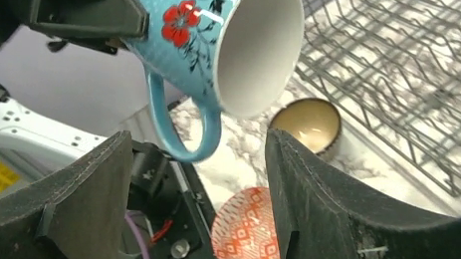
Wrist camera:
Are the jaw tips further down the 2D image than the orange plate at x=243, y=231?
No
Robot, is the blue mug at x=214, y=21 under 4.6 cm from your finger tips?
No
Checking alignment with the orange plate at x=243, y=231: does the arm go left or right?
Right
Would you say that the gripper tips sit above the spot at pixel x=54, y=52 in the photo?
No
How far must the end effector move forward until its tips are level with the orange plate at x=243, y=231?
12.1 cm
